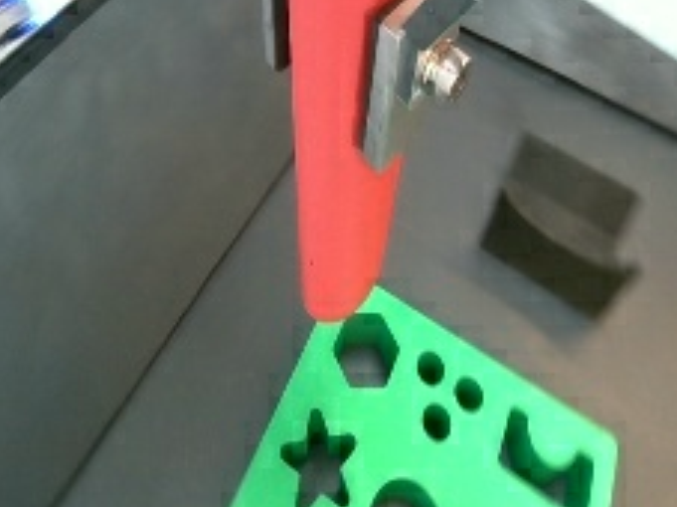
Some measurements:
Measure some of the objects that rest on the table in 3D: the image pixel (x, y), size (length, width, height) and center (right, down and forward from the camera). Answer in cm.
- black curved block: [559, 222], [11.6, 11.2, 6.4], [22.0, -4.8, 46.9] cm

